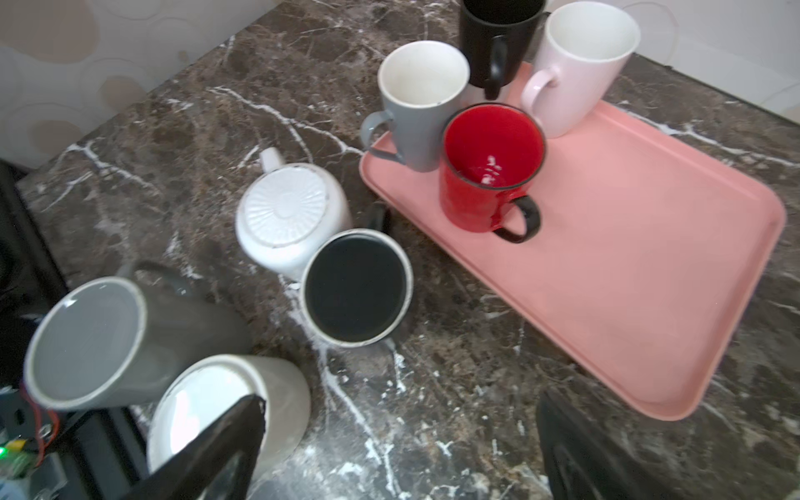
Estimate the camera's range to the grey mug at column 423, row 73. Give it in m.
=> 0.280 m.
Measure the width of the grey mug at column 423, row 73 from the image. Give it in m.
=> 0.067 m.
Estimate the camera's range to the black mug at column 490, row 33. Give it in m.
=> 0.278 m.
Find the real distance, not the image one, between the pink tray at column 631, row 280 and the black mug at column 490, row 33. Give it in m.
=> 0.266 m.
